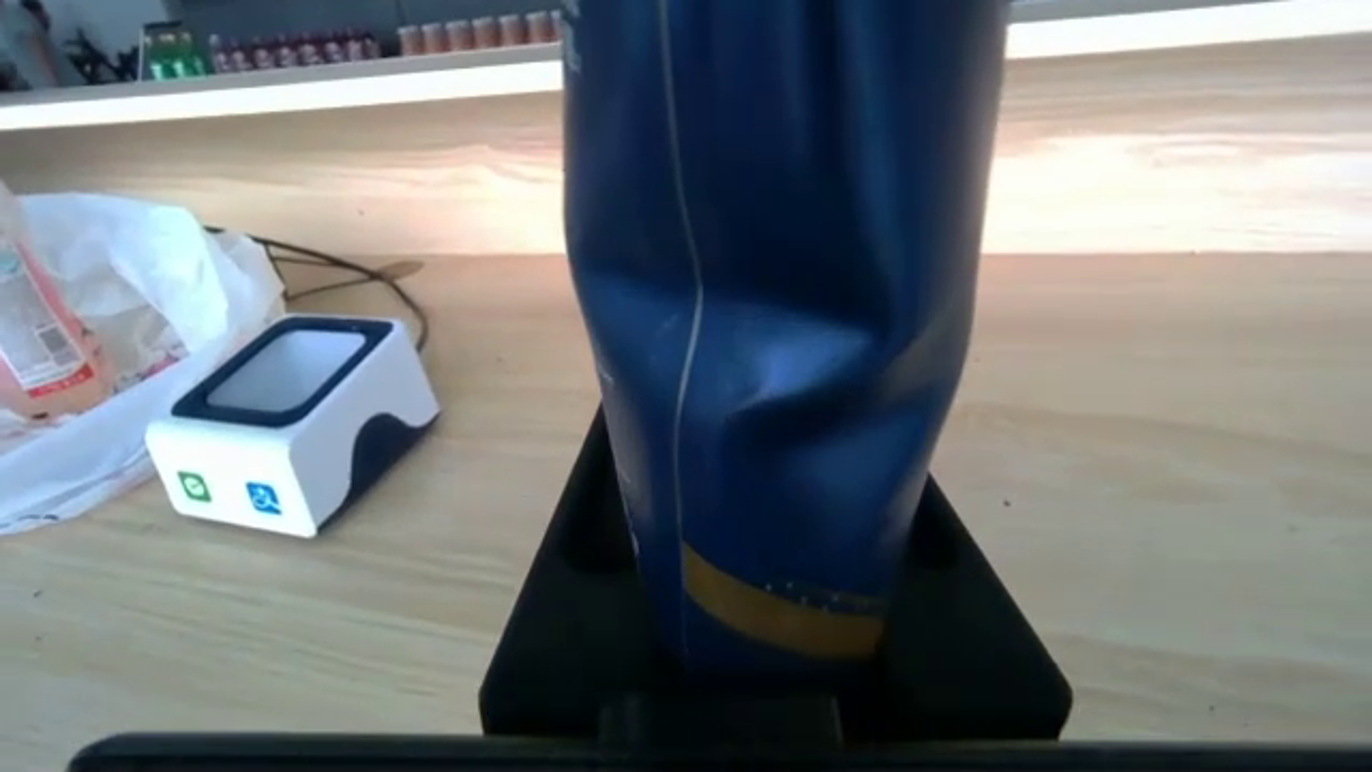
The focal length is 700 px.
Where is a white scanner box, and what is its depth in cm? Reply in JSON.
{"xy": [303, 419], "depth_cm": 32.5}
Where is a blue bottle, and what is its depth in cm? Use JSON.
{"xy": [783, 119], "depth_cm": 4.5}
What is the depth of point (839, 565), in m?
0.061
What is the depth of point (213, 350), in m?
0.440
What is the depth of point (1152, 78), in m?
0.422
